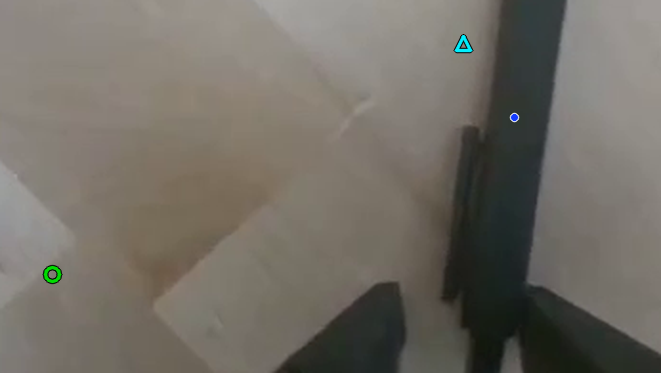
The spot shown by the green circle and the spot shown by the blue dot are 8 cm apart.
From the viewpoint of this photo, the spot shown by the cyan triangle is 10 cm away.
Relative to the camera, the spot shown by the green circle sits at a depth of 10 cm.
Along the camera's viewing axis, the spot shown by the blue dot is 10 cm out.
